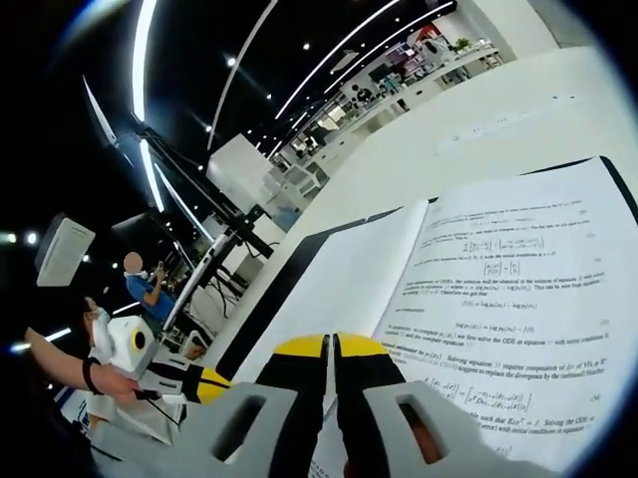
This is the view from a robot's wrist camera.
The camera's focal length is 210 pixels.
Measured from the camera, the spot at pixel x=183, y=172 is 0.494 meters away.
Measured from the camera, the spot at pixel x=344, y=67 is 4.230 meters away.
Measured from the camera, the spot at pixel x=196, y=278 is 0.390 meters away.
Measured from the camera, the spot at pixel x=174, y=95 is 1.906 meters away.
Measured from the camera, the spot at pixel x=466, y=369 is 0.070 meters away.
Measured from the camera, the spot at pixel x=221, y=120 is 3.510 meters away.
